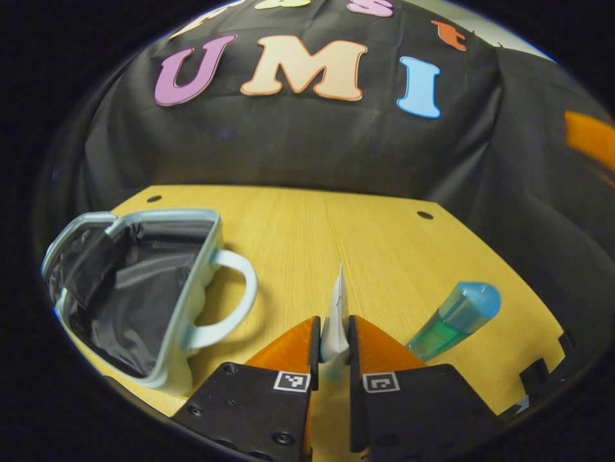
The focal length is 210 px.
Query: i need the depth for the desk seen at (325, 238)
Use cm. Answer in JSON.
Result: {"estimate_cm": 38.4}
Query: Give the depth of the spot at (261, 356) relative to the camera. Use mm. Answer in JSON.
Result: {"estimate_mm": 83}
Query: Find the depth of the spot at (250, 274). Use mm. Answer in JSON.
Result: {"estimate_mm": 218}
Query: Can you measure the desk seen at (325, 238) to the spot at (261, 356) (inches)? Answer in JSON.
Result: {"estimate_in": 12.3}
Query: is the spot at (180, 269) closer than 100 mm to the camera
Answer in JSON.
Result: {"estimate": false}
